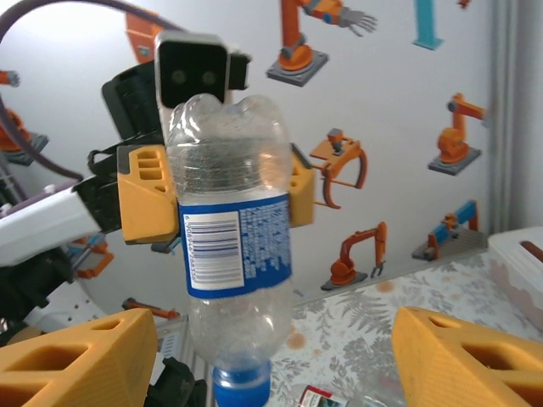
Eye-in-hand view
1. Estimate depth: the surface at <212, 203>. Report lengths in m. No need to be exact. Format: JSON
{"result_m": 0.14}
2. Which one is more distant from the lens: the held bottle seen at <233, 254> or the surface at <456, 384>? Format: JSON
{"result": "held bottle seen at <233, 254>"}
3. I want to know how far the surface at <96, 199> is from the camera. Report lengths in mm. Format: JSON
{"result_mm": 324}
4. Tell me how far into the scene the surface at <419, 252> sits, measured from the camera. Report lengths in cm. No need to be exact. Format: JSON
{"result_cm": 85}
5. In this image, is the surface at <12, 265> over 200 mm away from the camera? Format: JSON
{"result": true}
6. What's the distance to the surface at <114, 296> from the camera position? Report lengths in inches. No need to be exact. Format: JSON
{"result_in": 32}
